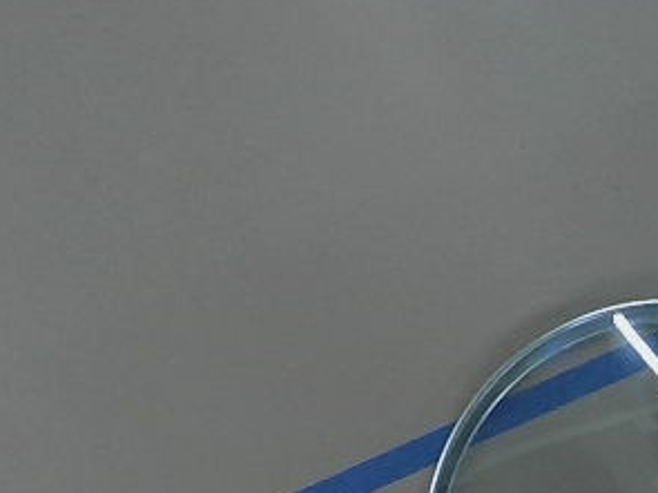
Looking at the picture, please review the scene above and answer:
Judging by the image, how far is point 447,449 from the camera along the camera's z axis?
1.129ft

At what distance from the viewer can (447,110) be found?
0.37 metres

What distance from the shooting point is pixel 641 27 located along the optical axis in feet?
1.24

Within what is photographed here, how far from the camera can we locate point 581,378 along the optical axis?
35.6 cm

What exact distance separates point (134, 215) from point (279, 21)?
8.7 centimetres

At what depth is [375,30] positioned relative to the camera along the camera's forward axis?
0.37 meters

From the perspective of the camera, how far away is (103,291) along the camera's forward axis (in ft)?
1.16

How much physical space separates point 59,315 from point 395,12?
0.526 feet

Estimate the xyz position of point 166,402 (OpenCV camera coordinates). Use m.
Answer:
(-0.055, 0.053, 0.350)

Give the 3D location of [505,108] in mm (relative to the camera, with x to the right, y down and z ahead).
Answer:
(63, -50, 370)

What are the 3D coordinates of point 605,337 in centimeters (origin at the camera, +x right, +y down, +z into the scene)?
(9.5, 3.1, 35.8)

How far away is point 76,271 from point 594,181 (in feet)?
0.60

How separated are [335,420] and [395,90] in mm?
118

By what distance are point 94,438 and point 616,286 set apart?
18.6 cm

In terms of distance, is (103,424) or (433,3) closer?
(103,424)

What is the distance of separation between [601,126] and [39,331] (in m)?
0.21

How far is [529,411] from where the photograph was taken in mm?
354

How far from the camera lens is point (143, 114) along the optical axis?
14.32 inches

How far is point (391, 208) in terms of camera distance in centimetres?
36.3
